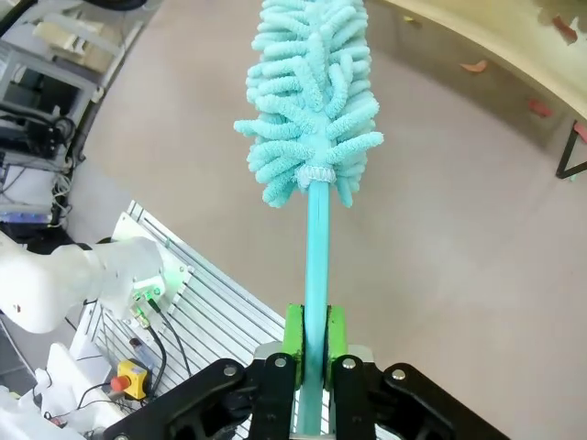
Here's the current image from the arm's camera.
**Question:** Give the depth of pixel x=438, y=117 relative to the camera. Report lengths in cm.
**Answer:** Close to 40.3 centimeters.

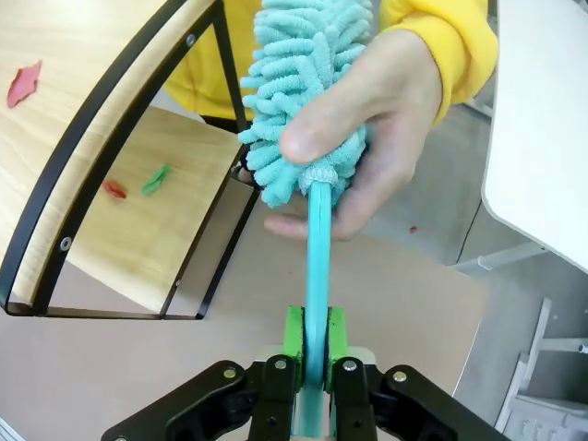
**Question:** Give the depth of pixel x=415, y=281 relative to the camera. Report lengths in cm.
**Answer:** Close to 45.4 centimeters.

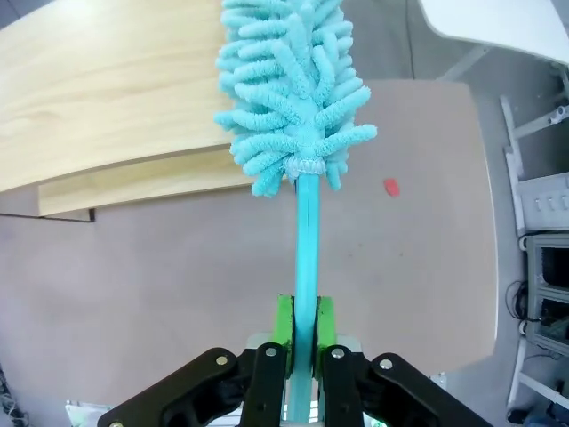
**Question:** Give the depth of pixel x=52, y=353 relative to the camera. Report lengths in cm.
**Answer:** Close to 60.4 centimeters.

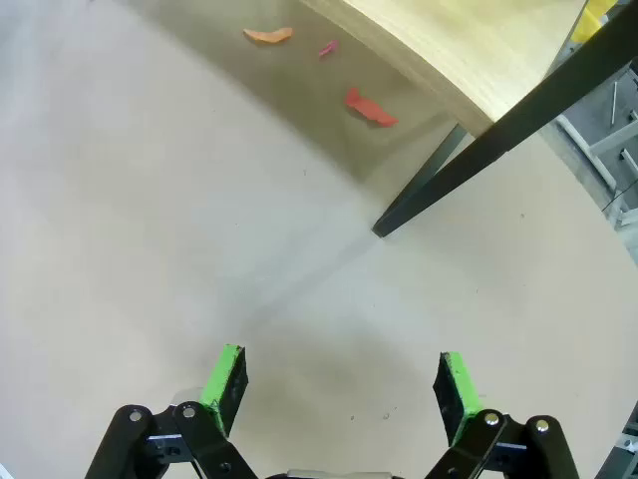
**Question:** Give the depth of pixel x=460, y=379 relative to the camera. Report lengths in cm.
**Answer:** Close to 10.9 centimeters.

